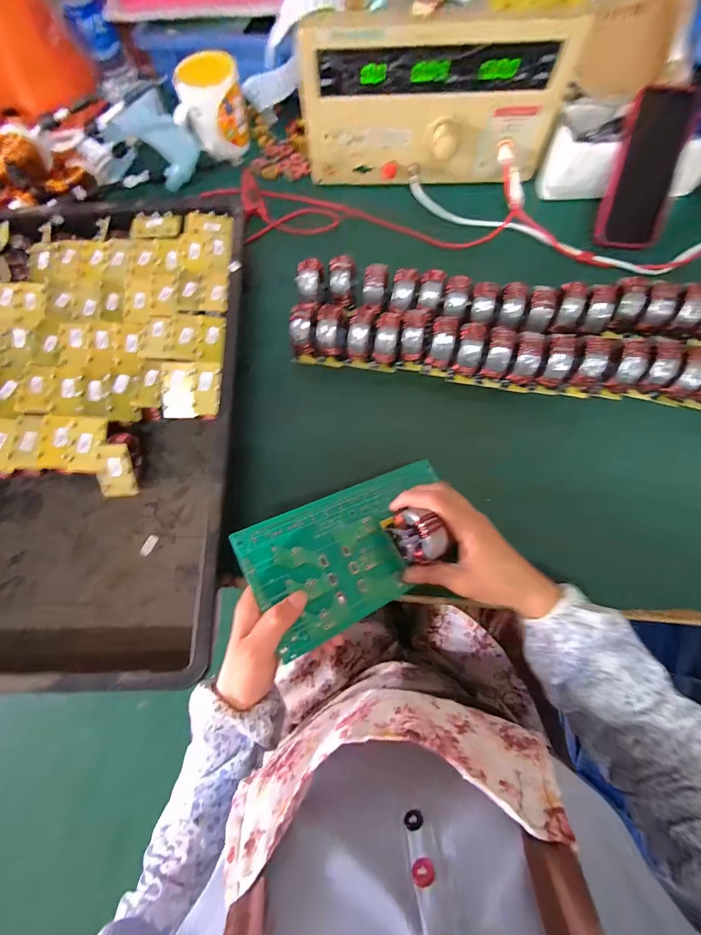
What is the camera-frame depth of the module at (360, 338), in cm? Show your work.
Edge pixels: (365, 305), (352, 363)
Real size across the view ~ 7.0 cm
Apparent size = sqrt((365 - 352)**2 + (363 - 305)**2) = 59 px
Focal length ~ 360 px
Distance = focal length * real size / apparent size = 360 * 7.0 / 59 = 42.7 cm
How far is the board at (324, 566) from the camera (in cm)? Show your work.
Edge pixels: (239, 566), (438, 480)
Real size across the view ~ 21.0 cm
Apparent size = sqrt((438 - 239)**2 + (566 - 480)**2) = 217 px
Distance = focal length * real size / apparent size = 360 * 21.0 / 217 = 34.8 cm
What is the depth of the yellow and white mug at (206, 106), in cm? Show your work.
Edge pixels: (200, 52), (218, 161)
Real size across the view ~ 16.4 cm
Apparent size = sqrt((218 - 200)**2 + (161 - 52)**2) = 110 px
Distance = focal length * real size / apparent size = 360 * 16.4 / 110 = 53.7 cm
